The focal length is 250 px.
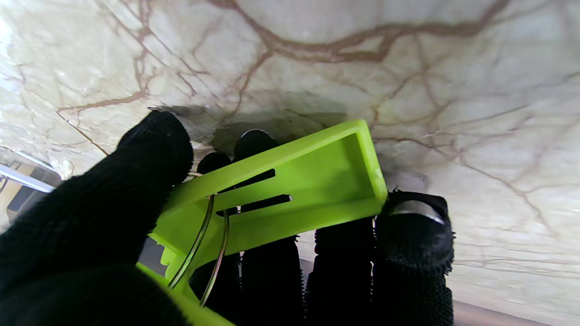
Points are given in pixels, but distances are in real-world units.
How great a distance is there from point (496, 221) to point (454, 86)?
7.3cm

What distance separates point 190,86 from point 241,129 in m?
0.021

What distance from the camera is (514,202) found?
0.077 meters

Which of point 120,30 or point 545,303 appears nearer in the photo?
point 120,30

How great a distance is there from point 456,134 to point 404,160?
0.018 metres

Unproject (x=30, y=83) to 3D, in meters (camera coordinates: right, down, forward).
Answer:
(-0.107, -0.038, 0.103)

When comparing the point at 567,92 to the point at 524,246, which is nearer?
the point at 567,92

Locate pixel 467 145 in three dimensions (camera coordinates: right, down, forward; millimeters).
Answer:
(46, -7, 61)

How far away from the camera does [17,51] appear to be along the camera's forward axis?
0.274ft

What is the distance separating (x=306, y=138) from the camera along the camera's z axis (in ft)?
0.222

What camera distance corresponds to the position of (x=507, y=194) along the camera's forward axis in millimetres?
74

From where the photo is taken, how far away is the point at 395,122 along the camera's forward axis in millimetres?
61

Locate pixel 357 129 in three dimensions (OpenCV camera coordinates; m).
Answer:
(0.018, -0.010, 0.061)

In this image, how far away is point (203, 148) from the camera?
0.365 ft

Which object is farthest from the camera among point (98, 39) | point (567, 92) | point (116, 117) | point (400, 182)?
point (116, 117)

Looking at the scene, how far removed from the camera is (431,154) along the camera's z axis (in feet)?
0.224

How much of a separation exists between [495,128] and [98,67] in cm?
11.1

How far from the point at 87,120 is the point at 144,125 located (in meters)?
0.067

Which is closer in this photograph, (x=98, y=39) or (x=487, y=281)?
(x=98, y=39)

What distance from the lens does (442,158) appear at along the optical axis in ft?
0.225

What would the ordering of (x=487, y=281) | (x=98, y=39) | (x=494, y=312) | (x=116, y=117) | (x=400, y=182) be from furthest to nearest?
(x=494, y=312) → (x=487, y=281) → (x=116, y=117) → (x=400, y=182) → (x=98, y=39)

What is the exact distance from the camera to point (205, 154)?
0.117m

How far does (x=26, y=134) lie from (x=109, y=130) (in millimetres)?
103
